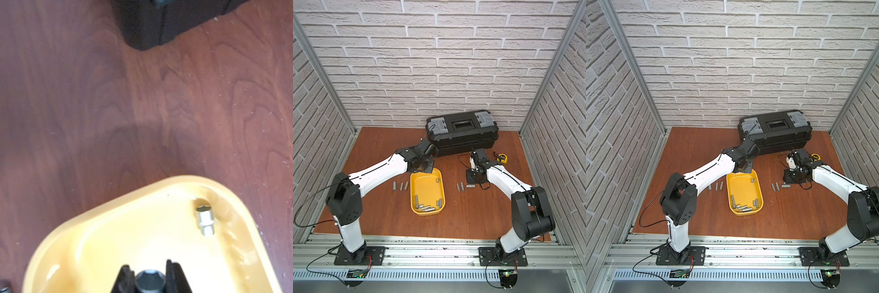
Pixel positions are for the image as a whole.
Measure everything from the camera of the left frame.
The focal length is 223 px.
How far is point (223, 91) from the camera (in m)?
0.23
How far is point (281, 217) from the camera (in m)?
0.22
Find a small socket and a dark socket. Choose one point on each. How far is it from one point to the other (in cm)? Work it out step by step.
Small socket: at (204, 220), depth: about 21.0 cm
Dark socket: at (147, 292), depth: about 7.5 cm
Offset in the image plane: about 5.5 cm
Depth offset = 21.0 - 7.5 = 13.5 cm
Total distance = sqrt(offset in the image plane^2 + depth offset^2) = sqrt(5.5^2 + 13.5^2) = 14.6 cm
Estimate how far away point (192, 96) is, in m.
0.23
